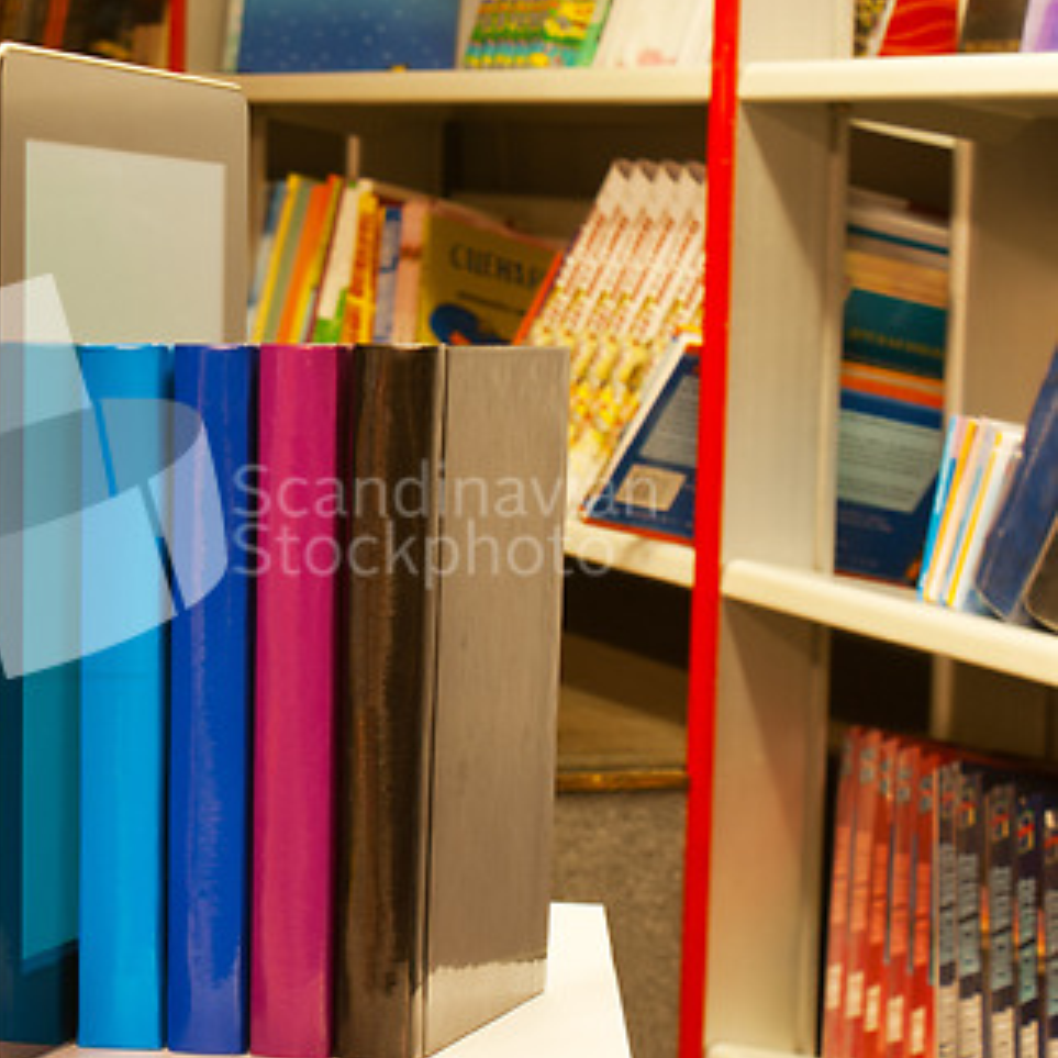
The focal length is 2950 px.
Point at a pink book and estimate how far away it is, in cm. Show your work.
Location: (298, 703)
Endpoints: (291, 1053), (298, 347)
Span in pixels = √((298 − 291)² + (1053 − 347)²) = 706 px
Actual span ≈ 17.5 cm
Depth = focal length × actual span / span in pixels = 2950 × 17.5 / 706 = 73.1 cm
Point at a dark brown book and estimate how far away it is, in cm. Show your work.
Location: (449, 690)
Endpoints: (430, 1053), (463, 347)
Span in pixels = √((463 − 430)² + (1053 − 347)²) = 707 px
Actual span ≈ 17.5 cm
Depth = focal length × actual span / span in pixels = 2950 × 17.5 / 707 = 73.0 cm
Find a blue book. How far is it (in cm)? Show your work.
Location: (212, 710)
Endpoints: (205, 1053), (212, 347)
Span in pixels = √((212 − 205)² + (1053 − 347)²) = 706 px
Actual span ≈ 17.6 cm
Depth = focal length × actual span / span in pixels = 2950 × 17.6 / 706 = 73.5 cm
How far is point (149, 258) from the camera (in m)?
0.792
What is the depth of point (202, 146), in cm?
80.5
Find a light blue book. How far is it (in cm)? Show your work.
Location: (120, 697)
Endpoints: (120, 1046), (126, 347)
Span in pixels = √((126 − 120)² + (1046 − 347)²) = 699 px
Actual span ≈ 17.5 cm
Depth = focal length × actual span / span in pixels = 2950 × 17.5 / 699 = 73.9 cm
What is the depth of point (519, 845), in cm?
76.2
